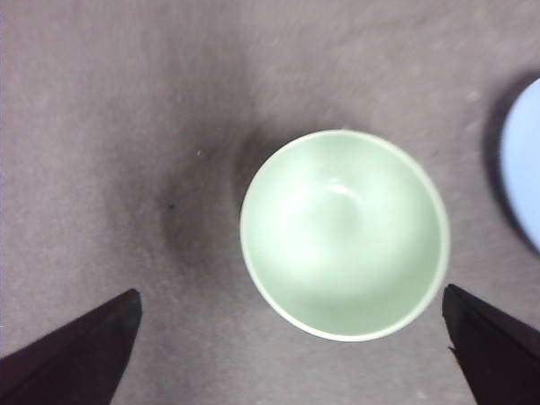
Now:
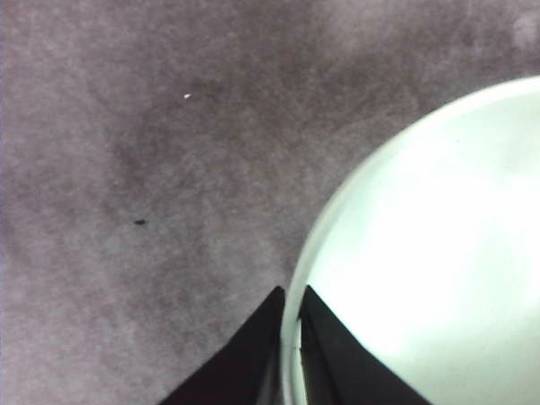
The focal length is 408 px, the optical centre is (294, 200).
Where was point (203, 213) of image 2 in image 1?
[202, 203]
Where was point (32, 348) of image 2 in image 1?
[108, 269]
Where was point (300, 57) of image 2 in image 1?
[249, 139]
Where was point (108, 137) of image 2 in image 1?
[162, 168]
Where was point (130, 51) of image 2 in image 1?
[177, 134]
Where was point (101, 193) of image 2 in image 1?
[155, 193]
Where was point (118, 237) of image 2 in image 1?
[160, 213]
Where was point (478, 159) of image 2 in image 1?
[318, 170]
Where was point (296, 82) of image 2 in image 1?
[247, 148]
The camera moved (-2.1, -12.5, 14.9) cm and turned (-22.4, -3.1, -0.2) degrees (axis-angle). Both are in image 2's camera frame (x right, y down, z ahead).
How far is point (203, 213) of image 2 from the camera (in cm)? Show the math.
Match in image 1: (202, 203)
Lens distortion: small
With the camera's turn undone = (202, 203) rotated by (22.4, 3.1, 0.2) degrees = (219, 36)
Disparity in y = 36 - 213 = -177 px
Pixels from centre = 36 - 200 = -164 px
Depth = (focal length × move down - pixels from centre × move ahead) / disparity = (408 × (-12.5) - (-164) × 14.9) / (-177) = (-5100 - (-2443.6)) / (-177) = -2656.4 / (-177) = 15.0 cm
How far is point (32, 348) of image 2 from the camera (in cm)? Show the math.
Match in image 1: (108, 269)
Lens distortion: small
With the camera's turn undone = (108, 269) rotated by (22.4, 3.1, 0.2) degrees = (132, 107)
Disparity in y = 107 - 348 = -241 px
Pixels from centre = 107 - 200 = -93 px
Depth = (focal length × move down - pixels from centre × move ahead) / disparity = (408 × (-12.5) - (-93) × 14.9) / (-241) = (-5100 - (-1385.7)) / (-241) = -3714.3 / (-241) = 15.4 cm
